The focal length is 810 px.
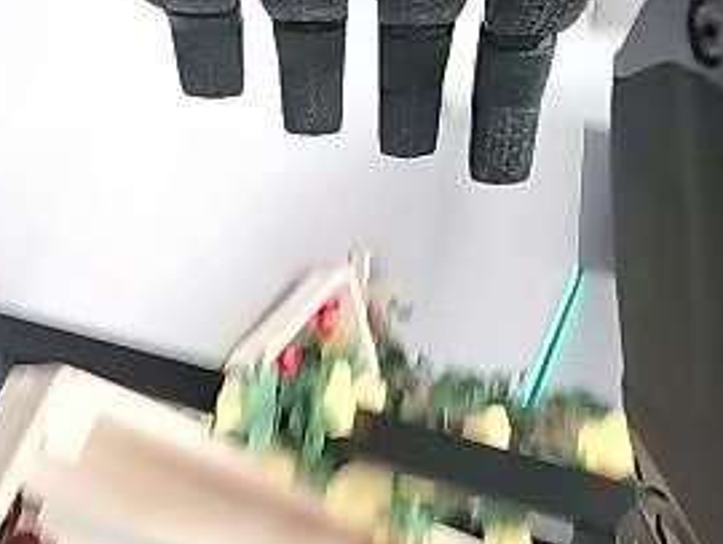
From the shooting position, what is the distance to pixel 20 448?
15.43 inches

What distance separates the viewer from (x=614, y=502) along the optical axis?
1.227 ft

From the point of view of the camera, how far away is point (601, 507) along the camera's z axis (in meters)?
0.37

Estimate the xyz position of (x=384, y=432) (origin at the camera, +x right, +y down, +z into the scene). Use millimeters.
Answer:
(12, 81, 422)

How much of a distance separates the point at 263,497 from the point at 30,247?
0.58 m

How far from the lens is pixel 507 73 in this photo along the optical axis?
0.16m

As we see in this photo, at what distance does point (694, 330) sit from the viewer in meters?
0.07

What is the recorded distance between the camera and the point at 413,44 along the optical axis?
0.14 m

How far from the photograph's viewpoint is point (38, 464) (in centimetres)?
40.2

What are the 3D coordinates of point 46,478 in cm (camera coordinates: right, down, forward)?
(-15.7, 10.2, 41.4)

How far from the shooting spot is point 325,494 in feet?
1.40

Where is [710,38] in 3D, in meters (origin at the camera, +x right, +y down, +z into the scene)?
(0.027, -0.018, 0.061)

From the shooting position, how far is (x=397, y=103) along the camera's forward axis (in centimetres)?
17.0
